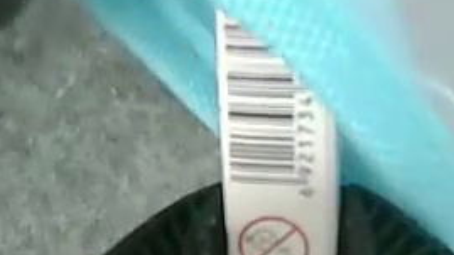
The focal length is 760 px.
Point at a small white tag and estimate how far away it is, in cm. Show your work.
Location: (264, 125)
Edge pixels: (221, 177), (337, 171)
Span in pixels = √((337 − 221)² + (177 − 171)²) = 116 px
Physical span ≈ 1.8 cm
Distance from the camera = focal length × physical span / span in pixels = 760 × 1.8 / 116 = 11.8 cm
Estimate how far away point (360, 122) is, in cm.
11.4
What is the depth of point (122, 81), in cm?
23.3
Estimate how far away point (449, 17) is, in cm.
22.5
